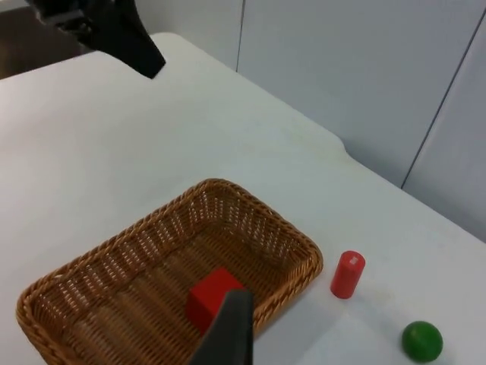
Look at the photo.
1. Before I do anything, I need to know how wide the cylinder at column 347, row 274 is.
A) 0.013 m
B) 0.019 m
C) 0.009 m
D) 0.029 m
D
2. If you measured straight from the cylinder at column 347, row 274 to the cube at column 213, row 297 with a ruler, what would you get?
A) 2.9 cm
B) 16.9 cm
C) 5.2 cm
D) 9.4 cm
B
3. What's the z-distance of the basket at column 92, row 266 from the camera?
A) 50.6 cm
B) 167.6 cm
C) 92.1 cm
A
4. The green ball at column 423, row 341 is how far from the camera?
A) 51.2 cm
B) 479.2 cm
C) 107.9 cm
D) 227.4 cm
A
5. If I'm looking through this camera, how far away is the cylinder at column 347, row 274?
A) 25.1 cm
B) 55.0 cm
B
